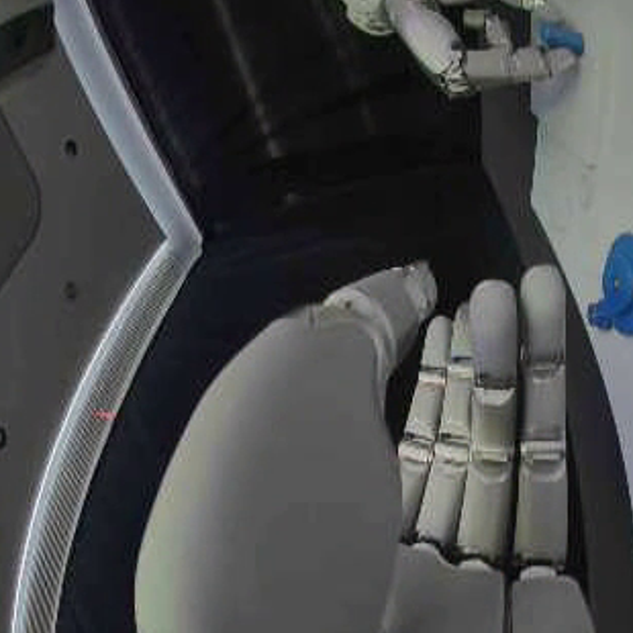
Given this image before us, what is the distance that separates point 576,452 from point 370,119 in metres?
1.186

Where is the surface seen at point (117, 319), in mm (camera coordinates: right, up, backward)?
(-1141, 31, -1390)

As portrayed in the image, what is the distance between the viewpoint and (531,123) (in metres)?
0.272

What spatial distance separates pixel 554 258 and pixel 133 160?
2158 millimetres

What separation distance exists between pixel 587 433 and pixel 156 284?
1917mm

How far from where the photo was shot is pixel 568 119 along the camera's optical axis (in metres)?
0.179

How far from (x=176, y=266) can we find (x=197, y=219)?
35.7 centimetres

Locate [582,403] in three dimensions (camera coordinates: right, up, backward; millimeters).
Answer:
(283, -62, -199)

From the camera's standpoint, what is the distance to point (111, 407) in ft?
3.993

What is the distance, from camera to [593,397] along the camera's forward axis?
0.178 meters

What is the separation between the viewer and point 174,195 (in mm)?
1800

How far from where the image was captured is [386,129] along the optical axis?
1076mm

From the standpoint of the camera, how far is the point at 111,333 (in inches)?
52.48

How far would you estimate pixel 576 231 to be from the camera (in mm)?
199

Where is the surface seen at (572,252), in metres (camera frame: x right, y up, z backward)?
(0.265, 0.069, -0.212)

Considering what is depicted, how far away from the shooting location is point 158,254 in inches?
66.37

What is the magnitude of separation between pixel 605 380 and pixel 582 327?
6.3 cm
